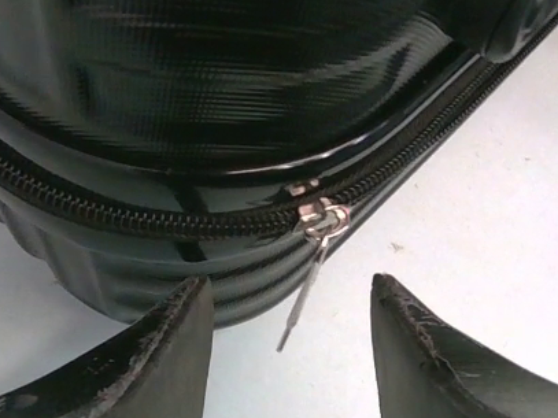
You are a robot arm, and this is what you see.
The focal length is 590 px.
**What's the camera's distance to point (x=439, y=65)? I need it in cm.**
12.7

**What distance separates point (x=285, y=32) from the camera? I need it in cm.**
8.8

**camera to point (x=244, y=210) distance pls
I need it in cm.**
12.1

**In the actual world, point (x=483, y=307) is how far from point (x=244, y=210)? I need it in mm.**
159

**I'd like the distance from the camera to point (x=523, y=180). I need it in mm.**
286

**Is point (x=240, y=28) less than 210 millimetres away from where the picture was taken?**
yes

